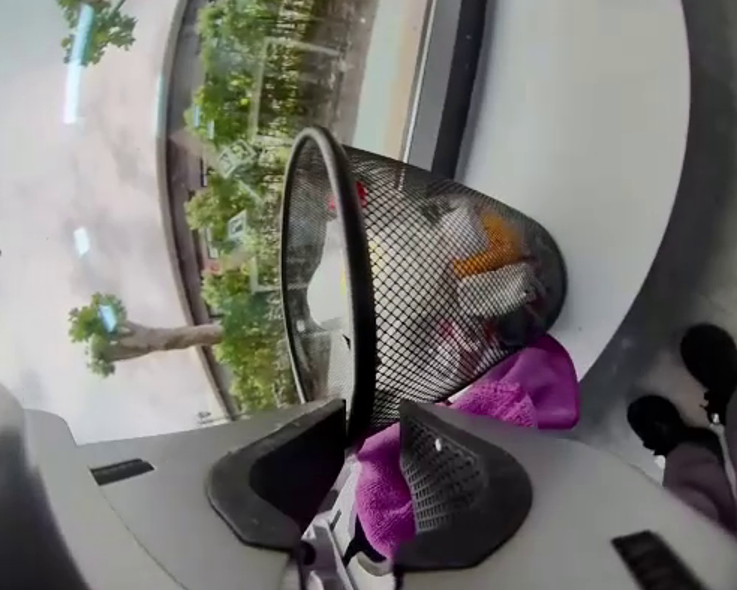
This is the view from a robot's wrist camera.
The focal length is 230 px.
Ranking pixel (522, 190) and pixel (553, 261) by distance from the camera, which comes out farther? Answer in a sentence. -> It's pixel (522, 190).
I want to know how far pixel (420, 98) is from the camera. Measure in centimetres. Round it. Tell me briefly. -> 27 cm.
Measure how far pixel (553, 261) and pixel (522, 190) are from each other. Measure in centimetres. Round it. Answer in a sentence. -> That's roughly 9 cm.
